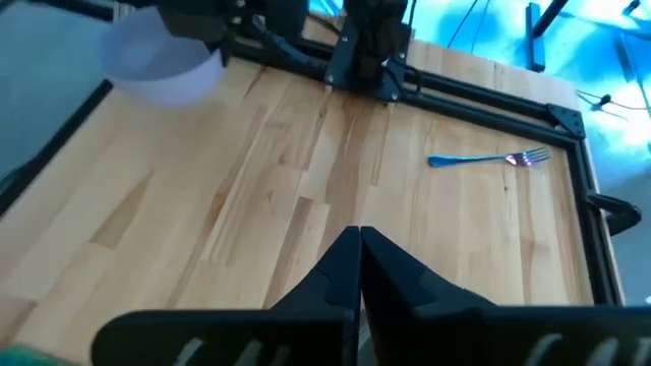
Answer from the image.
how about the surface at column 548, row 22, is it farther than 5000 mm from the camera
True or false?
false

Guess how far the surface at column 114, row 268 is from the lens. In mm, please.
around 366 mm

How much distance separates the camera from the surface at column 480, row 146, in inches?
around 21.3 in

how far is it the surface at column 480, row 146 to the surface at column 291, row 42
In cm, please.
around 36.7 cm

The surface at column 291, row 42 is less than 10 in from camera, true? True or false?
false

